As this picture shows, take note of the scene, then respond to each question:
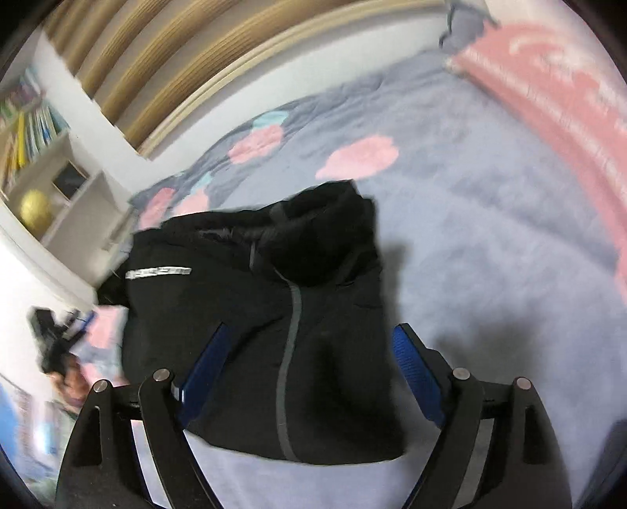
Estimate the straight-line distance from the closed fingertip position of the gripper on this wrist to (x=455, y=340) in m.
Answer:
0.156

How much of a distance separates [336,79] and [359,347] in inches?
33.34

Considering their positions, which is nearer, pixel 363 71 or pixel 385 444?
pixel 385 444

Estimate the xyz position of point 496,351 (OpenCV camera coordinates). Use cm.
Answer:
(17.2, 8.5, 16.6)

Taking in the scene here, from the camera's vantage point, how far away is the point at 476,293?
0.205 metres

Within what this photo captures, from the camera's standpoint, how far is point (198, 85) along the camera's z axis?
0.637 m

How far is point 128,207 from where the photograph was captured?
107.2 cm

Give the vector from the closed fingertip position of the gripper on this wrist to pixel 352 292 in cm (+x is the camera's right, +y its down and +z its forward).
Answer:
(4.2, -0.1, 12.9)

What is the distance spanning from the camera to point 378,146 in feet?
1.368

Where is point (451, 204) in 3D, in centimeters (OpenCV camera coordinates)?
(18.2, -7.2, 27.4)

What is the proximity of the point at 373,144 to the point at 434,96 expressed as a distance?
23.5 cm

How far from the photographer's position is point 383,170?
0.374 meters

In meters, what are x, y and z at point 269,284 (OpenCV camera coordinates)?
(-0.050, 0.028, 0.273)

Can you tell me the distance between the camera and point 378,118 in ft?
1.565

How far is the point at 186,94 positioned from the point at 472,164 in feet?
3.069

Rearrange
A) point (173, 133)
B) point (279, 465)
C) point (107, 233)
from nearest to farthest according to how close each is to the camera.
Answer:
point (279, 465) → point (173, 133) → point (107, 233)

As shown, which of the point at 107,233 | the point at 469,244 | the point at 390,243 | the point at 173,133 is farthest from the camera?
the point at 107,233

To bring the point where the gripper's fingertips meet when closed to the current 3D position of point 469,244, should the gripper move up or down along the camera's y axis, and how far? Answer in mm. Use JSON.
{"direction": "up", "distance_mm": 54}

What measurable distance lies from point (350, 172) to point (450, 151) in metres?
0.185

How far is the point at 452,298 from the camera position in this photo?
216 mm

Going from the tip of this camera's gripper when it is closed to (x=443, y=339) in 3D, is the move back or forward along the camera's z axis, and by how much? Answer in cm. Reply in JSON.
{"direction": "forward", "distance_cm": 7.2}

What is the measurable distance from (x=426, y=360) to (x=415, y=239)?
22.1 centimetres

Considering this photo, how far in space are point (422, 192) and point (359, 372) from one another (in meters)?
0.251

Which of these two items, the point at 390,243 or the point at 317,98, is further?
the point at 317,98

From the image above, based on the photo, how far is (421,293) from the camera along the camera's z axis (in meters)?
0.235

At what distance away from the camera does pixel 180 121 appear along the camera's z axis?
2.509 feet

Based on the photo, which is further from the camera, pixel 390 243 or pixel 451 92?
pixel 451 92
